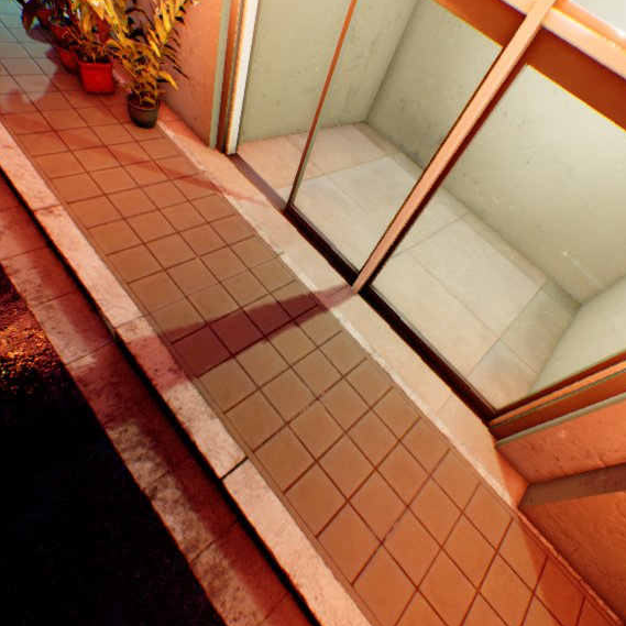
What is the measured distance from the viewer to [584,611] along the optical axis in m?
2.61

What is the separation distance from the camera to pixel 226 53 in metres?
3.51

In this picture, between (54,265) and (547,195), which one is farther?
(547,195)

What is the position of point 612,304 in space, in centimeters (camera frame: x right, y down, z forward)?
(337, -10, 393)

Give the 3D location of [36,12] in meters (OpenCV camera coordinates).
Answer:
(-2.99, -3.25, 3.82)

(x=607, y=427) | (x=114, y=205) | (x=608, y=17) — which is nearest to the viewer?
(x=607, y=427)

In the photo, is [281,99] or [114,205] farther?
[281,99]

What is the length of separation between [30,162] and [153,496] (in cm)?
323

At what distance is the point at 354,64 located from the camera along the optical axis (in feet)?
15.9

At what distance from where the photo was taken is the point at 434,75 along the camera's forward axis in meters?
4.98

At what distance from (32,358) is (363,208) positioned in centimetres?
378

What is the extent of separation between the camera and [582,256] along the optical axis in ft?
15.3

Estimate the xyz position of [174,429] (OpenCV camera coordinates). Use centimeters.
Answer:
(-102, 86, 261)

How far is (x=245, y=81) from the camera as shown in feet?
12.4

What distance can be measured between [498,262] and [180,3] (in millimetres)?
4646

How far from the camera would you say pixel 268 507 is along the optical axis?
2.35 meters

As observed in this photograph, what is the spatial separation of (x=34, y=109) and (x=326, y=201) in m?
3.27

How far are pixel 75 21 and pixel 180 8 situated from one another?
162cm

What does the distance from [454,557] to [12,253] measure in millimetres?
4237

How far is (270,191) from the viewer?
418 centimetres

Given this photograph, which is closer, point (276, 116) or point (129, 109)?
point (129, 109)

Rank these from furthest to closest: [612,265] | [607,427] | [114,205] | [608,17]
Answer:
[612,265], [608,17], [114,205], [607,427]

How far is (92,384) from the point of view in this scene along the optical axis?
8.60ft
